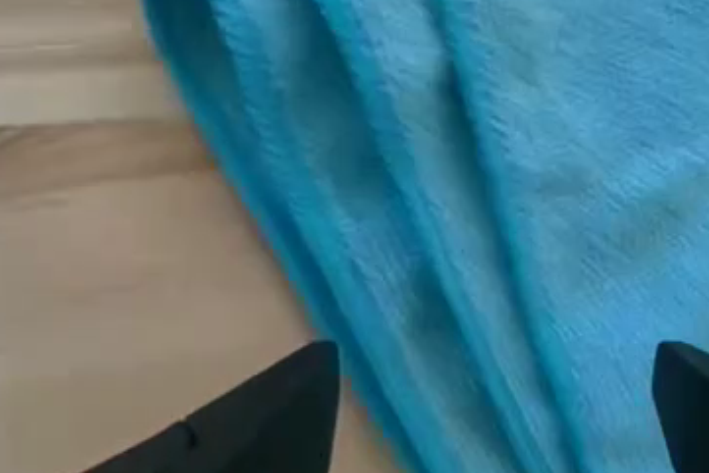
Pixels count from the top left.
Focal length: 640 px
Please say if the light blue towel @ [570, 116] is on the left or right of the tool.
right
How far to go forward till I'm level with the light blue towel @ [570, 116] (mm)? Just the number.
43
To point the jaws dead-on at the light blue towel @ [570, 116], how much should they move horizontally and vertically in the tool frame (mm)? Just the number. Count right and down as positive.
15, -38
